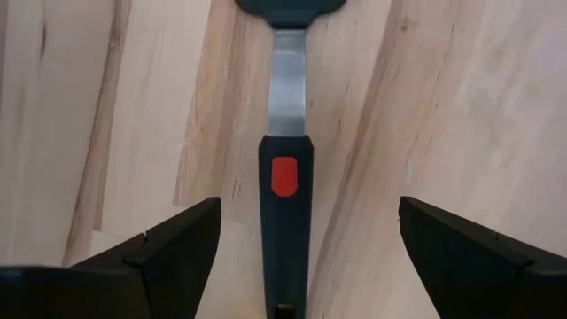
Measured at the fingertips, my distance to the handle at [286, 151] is 0.034 m.
